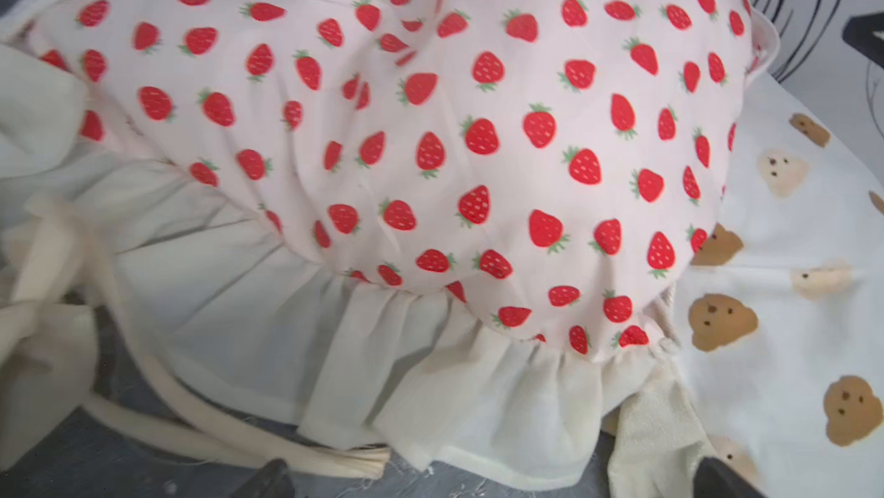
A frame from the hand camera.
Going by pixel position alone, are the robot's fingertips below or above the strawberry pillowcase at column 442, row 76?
below
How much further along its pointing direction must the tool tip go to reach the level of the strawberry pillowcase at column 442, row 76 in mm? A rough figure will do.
approx. 151mm
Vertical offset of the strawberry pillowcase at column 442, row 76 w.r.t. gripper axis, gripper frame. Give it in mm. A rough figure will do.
up: 60mm
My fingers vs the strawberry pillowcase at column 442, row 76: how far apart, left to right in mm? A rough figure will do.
left: 23mm
